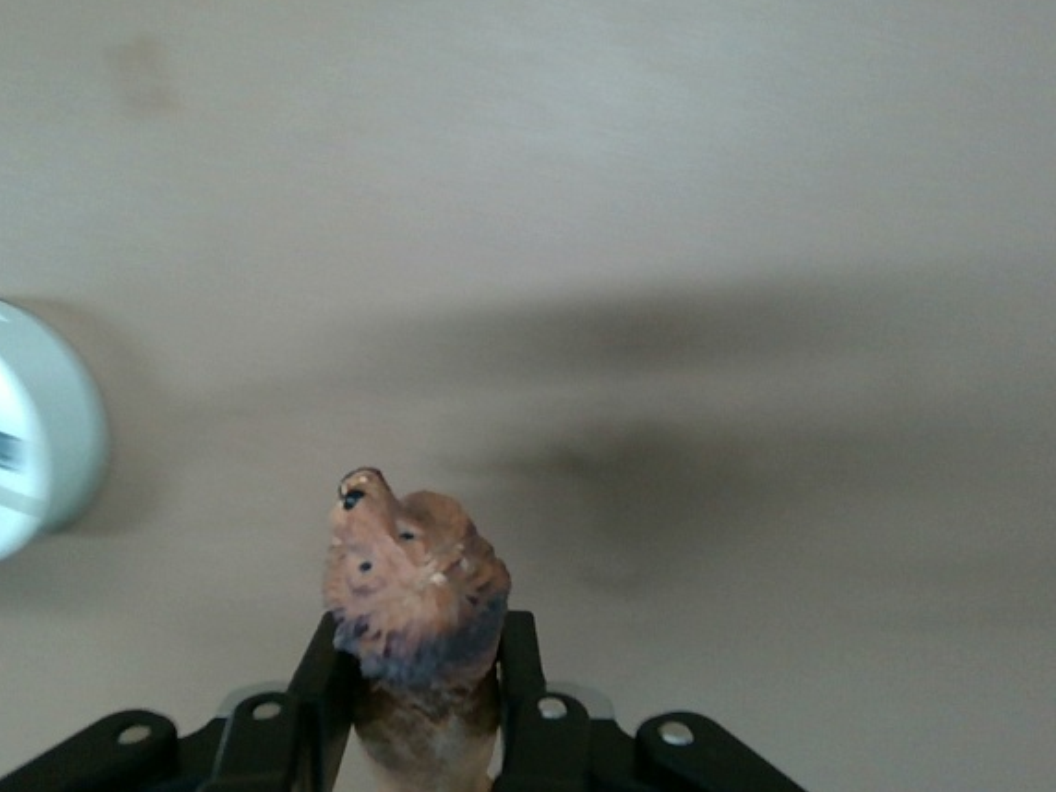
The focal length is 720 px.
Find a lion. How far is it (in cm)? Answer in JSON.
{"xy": [414, 623], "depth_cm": 13.4}
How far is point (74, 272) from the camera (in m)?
0.313
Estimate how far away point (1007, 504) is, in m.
0.261
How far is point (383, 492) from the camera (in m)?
0.150
